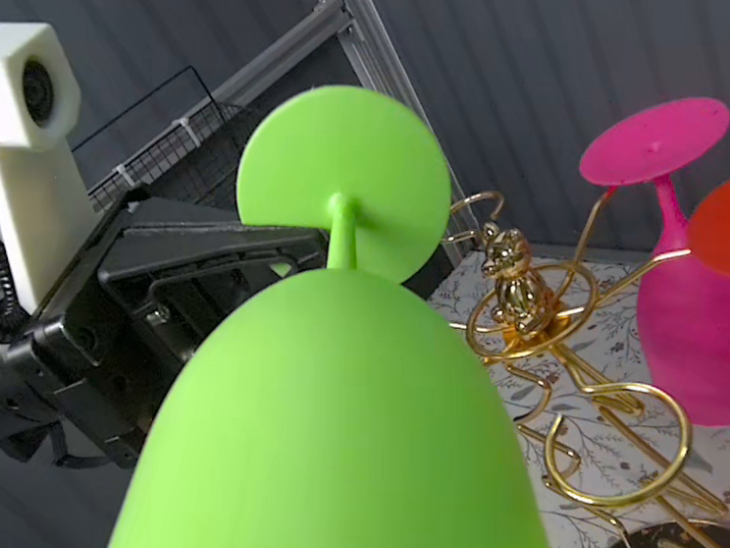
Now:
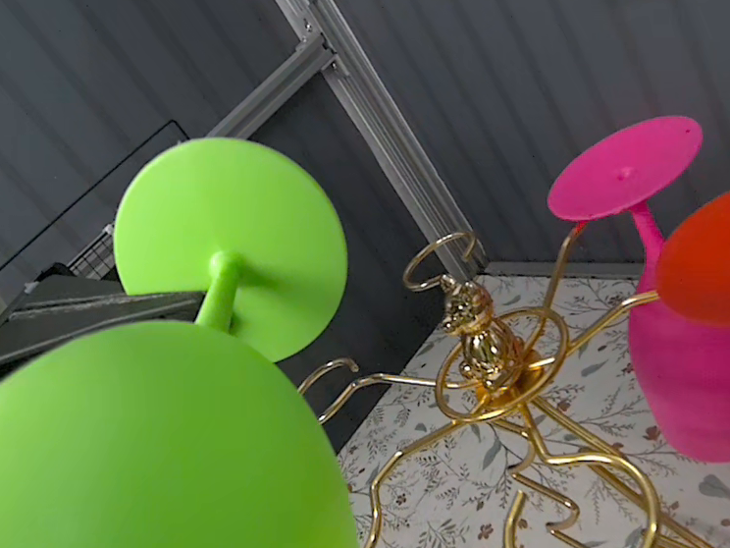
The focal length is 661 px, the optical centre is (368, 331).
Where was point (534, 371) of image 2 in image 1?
[561, 320]
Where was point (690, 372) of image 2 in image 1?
[693, 340]
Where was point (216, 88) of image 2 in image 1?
[234, 40]
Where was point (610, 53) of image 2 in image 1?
[626, 42]
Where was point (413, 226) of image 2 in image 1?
hidden
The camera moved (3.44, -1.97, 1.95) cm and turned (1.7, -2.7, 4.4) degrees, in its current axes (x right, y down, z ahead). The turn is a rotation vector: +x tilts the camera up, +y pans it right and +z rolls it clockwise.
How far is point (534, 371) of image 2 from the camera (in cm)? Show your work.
Same point in image 1: (561, 320)
Lens distortion: small
Without the rotation = (561, 320) rotated by (-1.7, 2.7, -4.4) degrees = (595, 323)
Parallax in x = 595 − 534 = 61 px
Pixels from centre = 595 − 368 = 227 px
Depth = (focal length × move right − pixels from centre × move ahead) / parallax = (661 × 3.44 − 227 × 1.95) / 61 = (2273.84 − 442.65) / 61 = 1831.19 / 61 = 30.0 cm
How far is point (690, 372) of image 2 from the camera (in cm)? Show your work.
Same point in image 1: (693, 340)
Lens distortion: small
Without the rotation = (693, 340) rotated by (-1.7, 2.7, -4.4) degrees = (733, 333)
Parallax in x = 733 − 690 = 43 px
Pixels from centre = 733 − 368 = 365 px
Depth = (focal length × move right − pixels from centre × move ahead) / parallax = (661 × 3.44 − 365 × 1.95) / 43 = (2273.84 − 711.75) / 43 = 1562.09 / 43 = 36.3 cm
